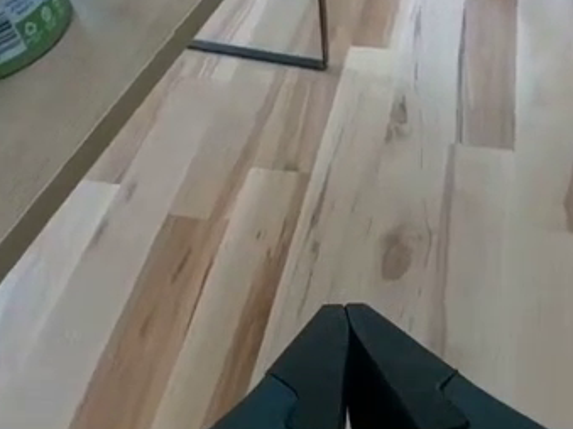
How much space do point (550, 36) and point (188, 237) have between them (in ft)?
1.09

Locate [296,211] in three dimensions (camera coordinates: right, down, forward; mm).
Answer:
(7, -1, 359)

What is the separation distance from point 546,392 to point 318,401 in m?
0.25

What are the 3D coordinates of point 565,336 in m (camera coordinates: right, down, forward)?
(0.149, 0.066, 0.285)

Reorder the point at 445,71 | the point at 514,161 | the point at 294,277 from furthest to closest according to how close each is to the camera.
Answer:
the point at 445,71
the point at 514,161
the point at 294,277

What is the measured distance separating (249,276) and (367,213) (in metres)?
0.09

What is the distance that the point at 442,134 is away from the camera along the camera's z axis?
0.39 meters

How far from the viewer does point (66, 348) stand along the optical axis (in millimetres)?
315

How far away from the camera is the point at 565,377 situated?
0.892ft

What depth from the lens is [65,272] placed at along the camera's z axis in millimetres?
349

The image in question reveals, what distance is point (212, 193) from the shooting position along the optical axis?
377mm

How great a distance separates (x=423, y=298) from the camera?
0.31 m

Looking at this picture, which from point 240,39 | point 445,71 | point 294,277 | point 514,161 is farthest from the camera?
point 240,39

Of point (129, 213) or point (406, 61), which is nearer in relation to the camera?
point (129, 213)

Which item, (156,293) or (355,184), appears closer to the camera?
(156,293)

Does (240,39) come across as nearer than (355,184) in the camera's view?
No

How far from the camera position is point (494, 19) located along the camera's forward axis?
18.30 inches

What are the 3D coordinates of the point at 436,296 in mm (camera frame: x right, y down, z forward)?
(86, 47, 309)

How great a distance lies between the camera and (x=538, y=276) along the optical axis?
309 millimetres

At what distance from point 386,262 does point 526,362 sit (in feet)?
0.31

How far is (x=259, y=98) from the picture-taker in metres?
0.43

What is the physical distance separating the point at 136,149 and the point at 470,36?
0.28 meters

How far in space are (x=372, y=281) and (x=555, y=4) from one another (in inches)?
12.62
